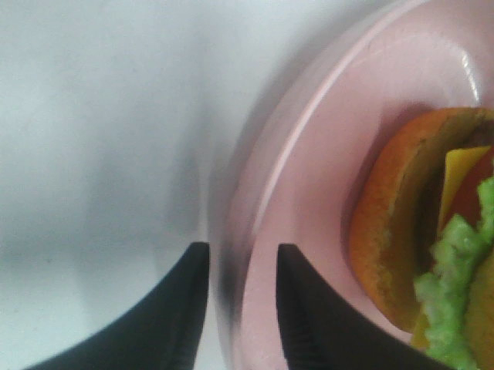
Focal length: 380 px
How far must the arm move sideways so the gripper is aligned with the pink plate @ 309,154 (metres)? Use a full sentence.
The side offset from the fingertips to the pink plate @ 309,154 works out to 0.024 m right.
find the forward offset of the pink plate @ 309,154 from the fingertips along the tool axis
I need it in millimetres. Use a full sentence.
The approach-axis offset between the TCP and the pink plate @ 309,154 is 35 mm.
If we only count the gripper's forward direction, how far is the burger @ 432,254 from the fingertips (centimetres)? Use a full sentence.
Only counting the approach direction, the burger @ 432,254 is forward of the fingertip plane by 1.4 cm.
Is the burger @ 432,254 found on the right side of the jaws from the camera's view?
yes
